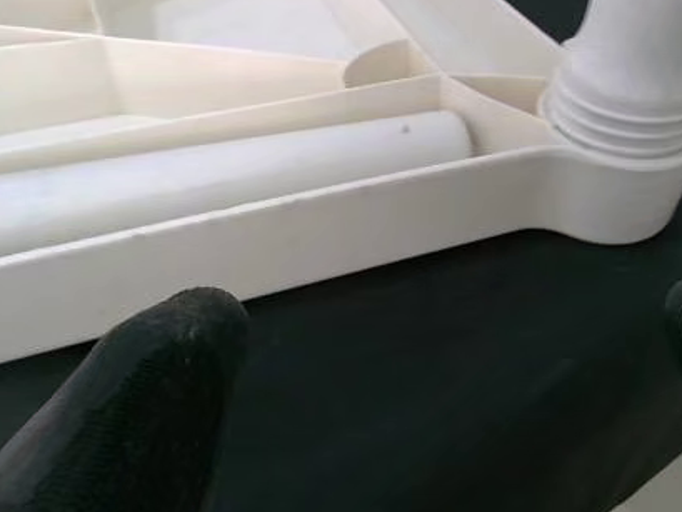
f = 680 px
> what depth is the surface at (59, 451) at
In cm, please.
6.6 cm
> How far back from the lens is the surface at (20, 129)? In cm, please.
26.9 cm
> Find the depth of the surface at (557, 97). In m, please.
0.193 m
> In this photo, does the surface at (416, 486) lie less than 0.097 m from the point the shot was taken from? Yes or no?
no
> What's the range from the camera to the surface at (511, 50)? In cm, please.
27.7 cm
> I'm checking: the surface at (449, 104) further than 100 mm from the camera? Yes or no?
yes
